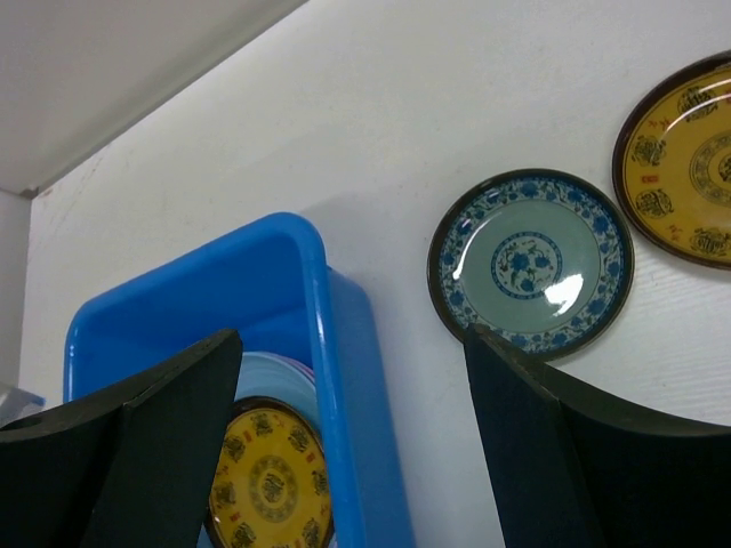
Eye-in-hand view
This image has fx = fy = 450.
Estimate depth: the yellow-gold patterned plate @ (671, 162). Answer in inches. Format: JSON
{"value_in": 12.2}
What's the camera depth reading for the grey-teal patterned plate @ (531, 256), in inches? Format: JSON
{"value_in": 13.7}
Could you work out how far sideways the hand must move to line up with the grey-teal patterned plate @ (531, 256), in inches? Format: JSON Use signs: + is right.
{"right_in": 5.2}
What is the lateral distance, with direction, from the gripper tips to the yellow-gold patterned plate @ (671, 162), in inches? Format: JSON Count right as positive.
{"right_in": 8.5}
